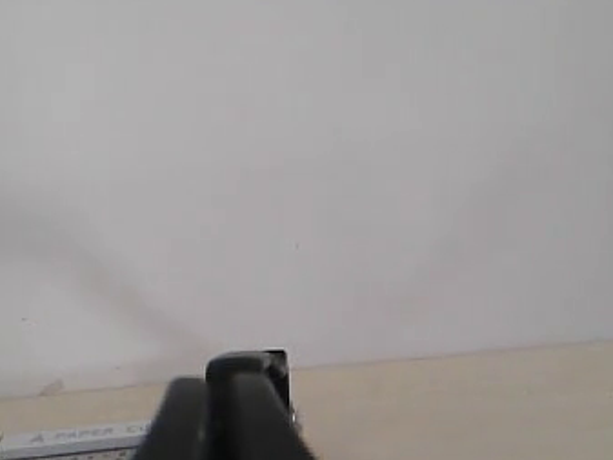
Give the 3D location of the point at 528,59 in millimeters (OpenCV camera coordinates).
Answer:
(148, -115, 619)

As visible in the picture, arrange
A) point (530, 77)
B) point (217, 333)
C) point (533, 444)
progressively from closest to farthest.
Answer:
point (533, 444), point (530, 77), point (217, 333)

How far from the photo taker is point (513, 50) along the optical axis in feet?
2.025

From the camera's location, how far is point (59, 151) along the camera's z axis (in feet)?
2.088

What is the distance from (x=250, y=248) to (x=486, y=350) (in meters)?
0.194

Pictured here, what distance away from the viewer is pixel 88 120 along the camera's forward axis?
24.76 inches

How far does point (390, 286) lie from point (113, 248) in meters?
0.208

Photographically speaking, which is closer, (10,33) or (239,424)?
(239,424)

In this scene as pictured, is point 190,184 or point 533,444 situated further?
point 190,184

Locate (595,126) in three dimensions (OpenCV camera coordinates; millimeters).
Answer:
(197, -71, 636)

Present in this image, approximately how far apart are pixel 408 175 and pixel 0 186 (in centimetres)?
29.8

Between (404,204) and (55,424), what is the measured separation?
303 mm

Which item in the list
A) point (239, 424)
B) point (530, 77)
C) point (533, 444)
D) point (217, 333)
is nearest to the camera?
point (239, 424)

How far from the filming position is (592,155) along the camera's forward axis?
2.110 ft

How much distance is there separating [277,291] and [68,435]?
7.58 inches

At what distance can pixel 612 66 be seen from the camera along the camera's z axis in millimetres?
622

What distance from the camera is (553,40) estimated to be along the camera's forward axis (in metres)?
0.616

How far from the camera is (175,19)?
1.986 feet

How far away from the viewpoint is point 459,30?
61.2cm

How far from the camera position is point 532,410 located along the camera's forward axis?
2.002ft

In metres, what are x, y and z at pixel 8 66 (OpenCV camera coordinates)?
(-0.210, -0.116, 0.615)

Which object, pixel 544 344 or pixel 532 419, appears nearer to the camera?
pixel 532 419

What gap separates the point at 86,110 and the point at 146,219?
9.2 cm
